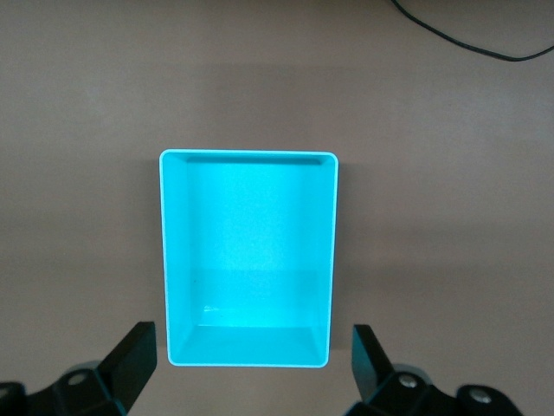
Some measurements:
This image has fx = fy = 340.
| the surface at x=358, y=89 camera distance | 535mm |
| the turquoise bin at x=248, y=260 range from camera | 573mm |
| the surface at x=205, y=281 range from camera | 579mm |
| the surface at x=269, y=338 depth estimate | 561mm |
